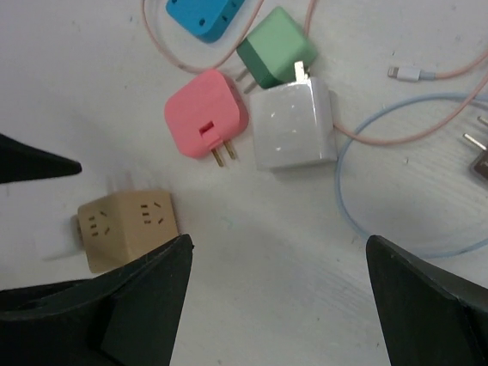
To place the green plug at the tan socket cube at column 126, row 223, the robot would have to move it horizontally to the left in the image.
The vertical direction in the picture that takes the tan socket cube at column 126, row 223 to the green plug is up.
